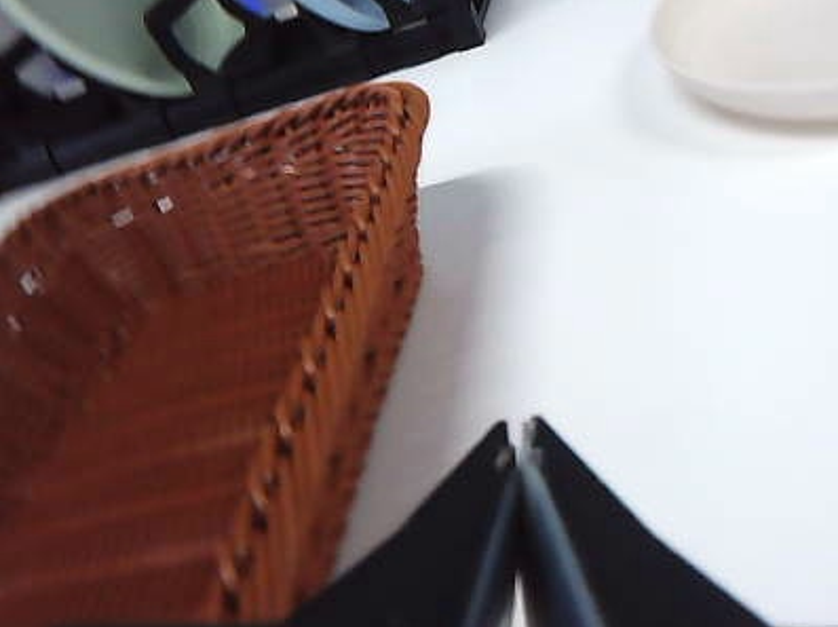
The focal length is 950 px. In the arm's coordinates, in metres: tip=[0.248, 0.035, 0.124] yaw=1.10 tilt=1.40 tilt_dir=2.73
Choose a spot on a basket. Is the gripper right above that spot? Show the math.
Basket: at (121, 433)
Where the gripper would land: below the picture
Error right in the picture ≈ -0.192 m
Error up in the picture ≈ 0.170 m
Picture right, in the arm's axes = (cos(yaw), sin(yaw)) = (cos(1.10), sin(1.10)) = (0.454, 0.891)
Picture up, in the arm's axes = (-sin(yaw), cos(yaw)) = (-0.891, 0.454)
Move = error right × picture right + error up × picture up = -0.192 × (0.454, 0.891) + 0.170 × (-0.891, 0.454) = (-0.239, -0.094) m
Target = tip + move = (0.248, 0.035) + (-0.239, -0.094) = (0.009, -0.059) m
Distance to move = √((-0.239)² + (-0.094)²) = 0.257 m
Lined up (within 0.02 m)? 0.257 ≥ 0.02, so no
